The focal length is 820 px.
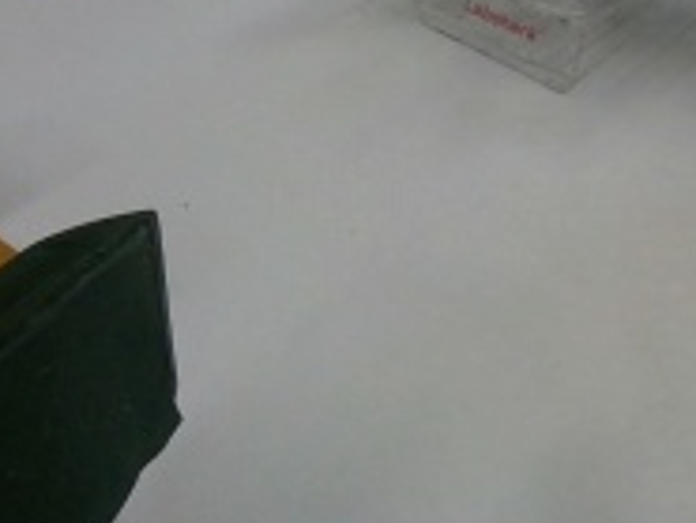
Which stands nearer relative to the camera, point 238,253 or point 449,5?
point 238,253

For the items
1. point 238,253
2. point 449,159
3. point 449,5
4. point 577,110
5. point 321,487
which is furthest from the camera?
point 449,5

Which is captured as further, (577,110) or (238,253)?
(577,110)

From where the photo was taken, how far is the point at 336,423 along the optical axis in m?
0.23

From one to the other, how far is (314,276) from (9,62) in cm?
16.3

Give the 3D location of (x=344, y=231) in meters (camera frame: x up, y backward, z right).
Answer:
(0.010, -0.274, 0.000)

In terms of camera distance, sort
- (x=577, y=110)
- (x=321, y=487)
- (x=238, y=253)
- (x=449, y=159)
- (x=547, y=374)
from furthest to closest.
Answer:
(x=577, y=110) > (x=449, y=159) > (x=238, y=253) > (x=547, y=374) > (x=321, y=487)

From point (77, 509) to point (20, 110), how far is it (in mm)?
265

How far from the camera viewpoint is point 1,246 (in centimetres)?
24.8

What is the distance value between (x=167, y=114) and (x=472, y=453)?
6.88 inches

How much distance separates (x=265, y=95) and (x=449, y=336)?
0.13m

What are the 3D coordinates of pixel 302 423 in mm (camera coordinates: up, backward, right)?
(-43, -225, -11)

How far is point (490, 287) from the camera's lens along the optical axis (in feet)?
0.85

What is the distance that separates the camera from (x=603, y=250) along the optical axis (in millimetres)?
269

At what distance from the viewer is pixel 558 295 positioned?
255mm

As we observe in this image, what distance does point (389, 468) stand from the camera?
21.6 centimetres

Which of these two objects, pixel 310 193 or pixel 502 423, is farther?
pixel 310 193

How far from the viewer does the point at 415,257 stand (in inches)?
10.49

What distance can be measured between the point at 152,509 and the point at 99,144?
5.64 inches

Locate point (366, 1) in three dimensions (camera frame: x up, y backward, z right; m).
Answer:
(0.120, -0.376, 0.009)

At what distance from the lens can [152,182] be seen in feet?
0.95

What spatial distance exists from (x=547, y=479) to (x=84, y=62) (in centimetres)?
24.2

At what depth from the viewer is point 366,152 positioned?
0.994 feet
